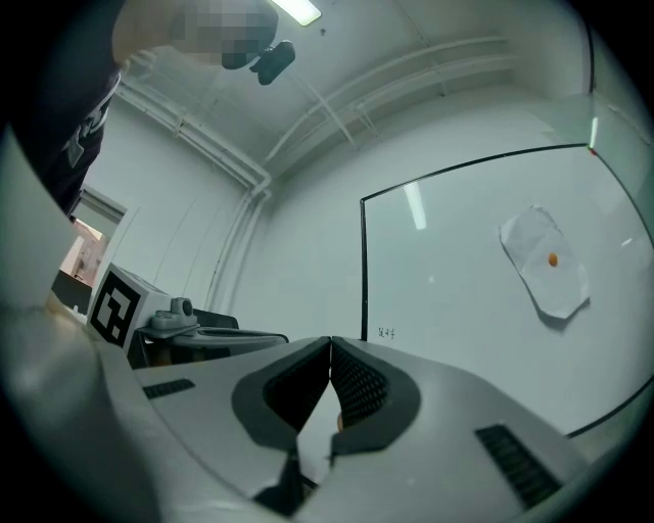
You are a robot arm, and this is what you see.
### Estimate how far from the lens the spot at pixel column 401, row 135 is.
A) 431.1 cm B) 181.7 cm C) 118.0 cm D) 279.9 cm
C

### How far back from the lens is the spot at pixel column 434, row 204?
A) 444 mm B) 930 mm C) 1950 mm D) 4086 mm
A

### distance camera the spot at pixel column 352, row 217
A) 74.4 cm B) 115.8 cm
B

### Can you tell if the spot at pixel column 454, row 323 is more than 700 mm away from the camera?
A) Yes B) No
B

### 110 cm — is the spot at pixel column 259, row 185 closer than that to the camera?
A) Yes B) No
B

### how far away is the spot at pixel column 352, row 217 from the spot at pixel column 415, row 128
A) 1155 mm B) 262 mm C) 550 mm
A

